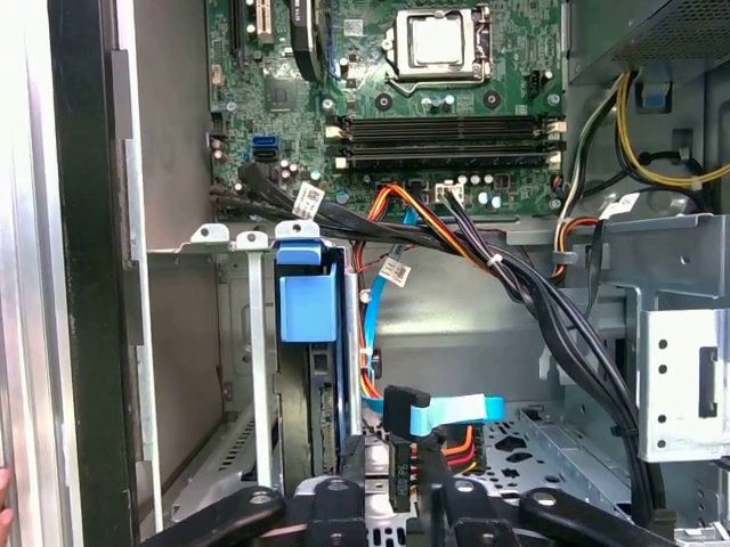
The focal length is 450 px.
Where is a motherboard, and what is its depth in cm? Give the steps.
Position in the image: (431, 97)
Edges: (210, 108), (561, 108)
Size in pixels = 561 - 210 = 351 px
Actual size: about 24.2 cm
Distance = focal length * actual size / size in pixels = 450 * 24.2 / 351 = 31.0 cm
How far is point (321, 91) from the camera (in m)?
0.309
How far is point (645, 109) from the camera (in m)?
0.322
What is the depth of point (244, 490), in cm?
10.4
